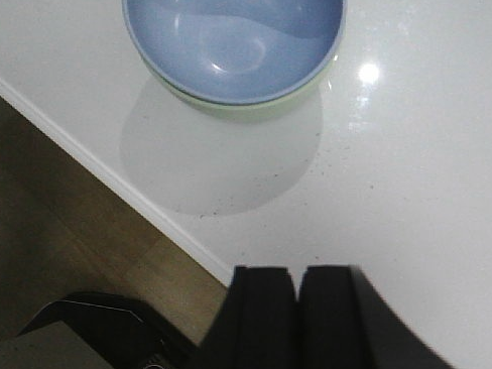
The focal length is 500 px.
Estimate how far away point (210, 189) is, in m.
0.335
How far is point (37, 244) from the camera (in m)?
1.122
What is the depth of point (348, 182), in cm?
33.8
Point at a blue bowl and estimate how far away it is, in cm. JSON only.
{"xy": [234, 20], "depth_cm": 35.8}
